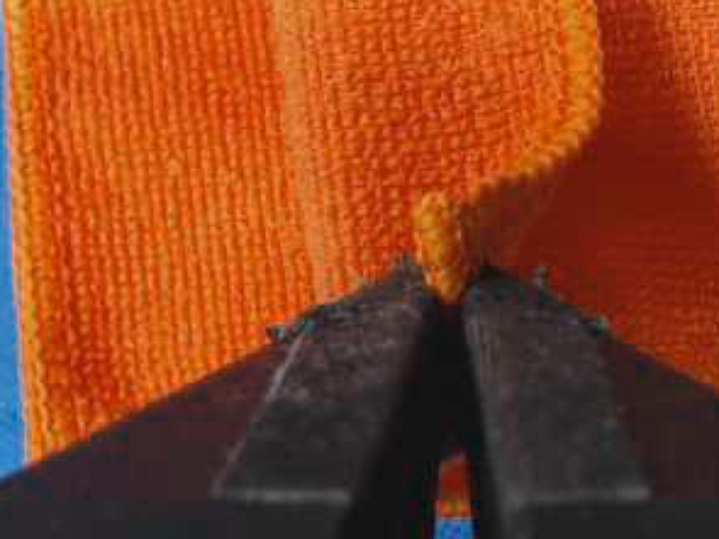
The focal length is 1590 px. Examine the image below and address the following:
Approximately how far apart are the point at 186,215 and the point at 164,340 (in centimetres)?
1.6

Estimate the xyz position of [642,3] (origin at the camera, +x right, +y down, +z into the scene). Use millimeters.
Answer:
(35, -33, 193)

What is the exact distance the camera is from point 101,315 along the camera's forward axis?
0.197 m

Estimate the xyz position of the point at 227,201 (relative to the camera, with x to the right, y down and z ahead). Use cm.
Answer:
(-1.6, -0.8, 19.7)

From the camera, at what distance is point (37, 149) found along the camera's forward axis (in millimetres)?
201

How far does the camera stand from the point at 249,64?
0.198 metres

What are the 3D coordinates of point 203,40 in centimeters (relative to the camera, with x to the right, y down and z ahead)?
(-1.9, -2.9, 20.0)

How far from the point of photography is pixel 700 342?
188 mm

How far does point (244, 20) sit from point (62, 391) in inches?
2.00

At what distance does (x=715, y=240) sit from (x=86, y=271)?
77mm

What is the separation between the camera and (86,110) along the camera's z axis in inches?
7.90

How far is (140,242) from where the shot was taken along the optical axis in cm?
19.8

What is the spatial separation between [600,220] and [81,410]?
6.7 centimetres

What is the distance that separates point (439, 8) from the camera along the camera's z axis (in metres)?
0.189

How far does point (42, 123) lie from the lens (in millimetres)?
201

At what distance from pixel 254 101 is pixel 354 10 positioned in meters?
0.018

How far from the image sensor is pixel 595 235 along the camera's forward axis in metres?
0.191

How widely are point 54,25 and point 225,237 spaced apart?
0.116ft
